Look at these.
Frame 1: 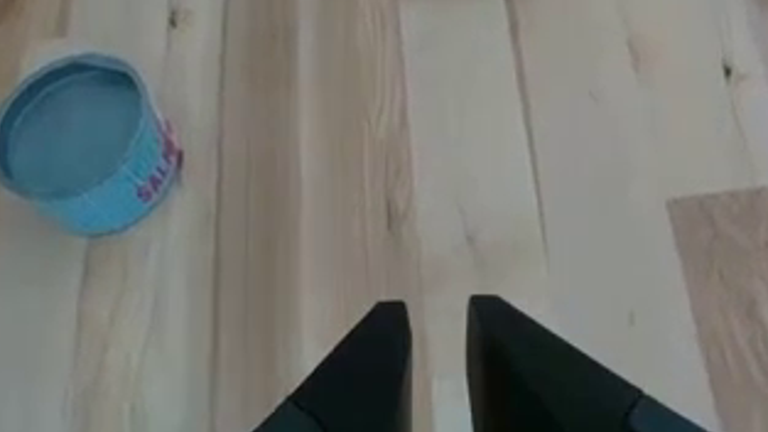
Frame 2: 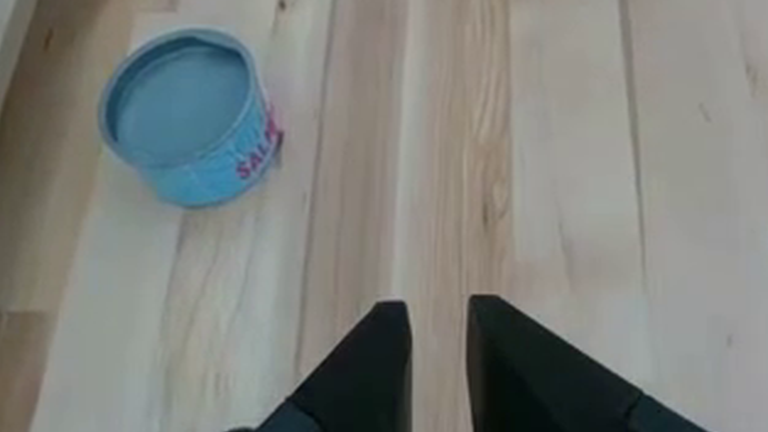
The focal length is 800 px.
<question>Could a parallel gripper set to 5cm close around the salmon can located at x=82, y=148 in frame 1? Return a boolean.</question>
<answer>False</answer>
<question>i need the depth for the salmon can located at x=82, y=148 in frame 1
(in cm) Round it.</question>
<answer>31cm</answer>
